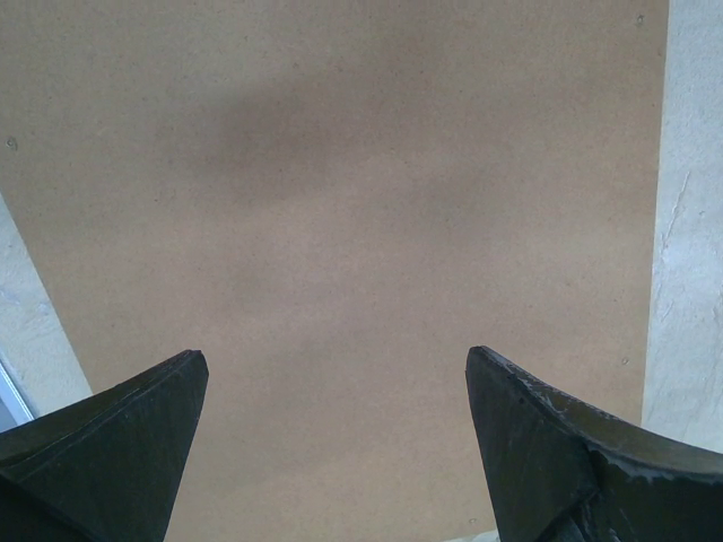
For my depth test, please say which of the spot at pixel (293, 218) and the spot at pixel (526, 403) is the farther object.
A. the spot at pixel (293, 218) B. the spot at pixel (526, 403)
A. the spot at pixel (293, 218)
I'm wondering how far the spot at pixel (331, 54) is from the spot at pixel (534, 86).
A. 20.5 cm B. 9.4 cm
B. 9.4 cm
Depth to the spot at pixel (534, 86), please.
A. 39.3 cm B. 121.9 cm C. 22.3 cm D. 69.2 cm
C. 22.3 cm
